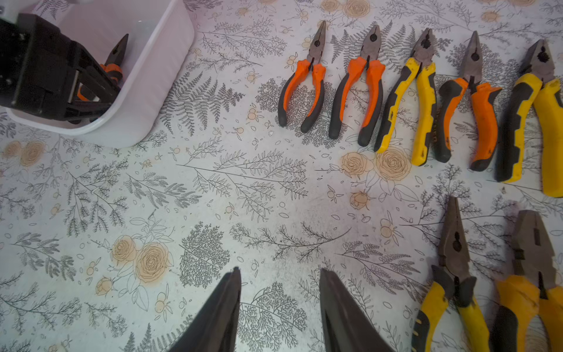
Which side would I find the yellow-and-black pliers near (x=454, y=281) on relative to my fingers, left or right?
right
What move in the plane perpendicular to the gripper's axis makes the tool tip face the white storage box near (x=173, y=30) head-on in centimetres?
left: 13.9 cm / up: 12.8 cm
What's the along-axis gap between the gripper tips and the yellow-and-black pliers near (x=454, y=281) in centimetres?
about 5.6 cm
Compute the distance along the gripper's forward axis from the finger tips to the white storage box near (x=173, y=30). Report lengths in centimetres.
about 24.6 cm
